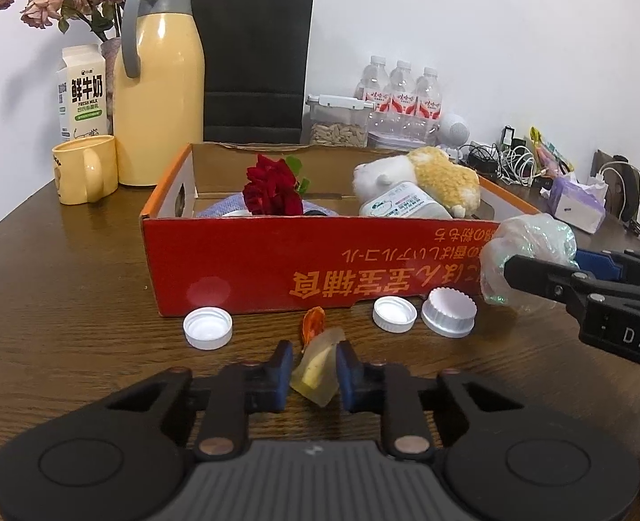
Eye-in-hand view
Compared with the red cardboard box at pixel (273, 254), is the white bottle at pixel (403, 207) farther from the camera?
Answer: Yes
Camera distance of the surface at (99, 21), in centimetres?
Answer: I'd say 36.0 cm.
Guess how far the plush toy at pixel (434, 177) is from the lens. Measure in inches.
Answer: That's 12.4 in.
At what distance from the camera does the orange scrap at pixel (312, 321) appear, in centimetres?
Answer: It's roughly 19.8 cm from the lens.
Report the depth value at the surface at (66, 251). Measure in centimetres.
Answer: Its depth is about 25.4 cm.
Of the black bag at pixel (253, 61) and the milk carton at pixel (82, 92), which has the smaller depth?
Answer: The milk carton is the nearer one.
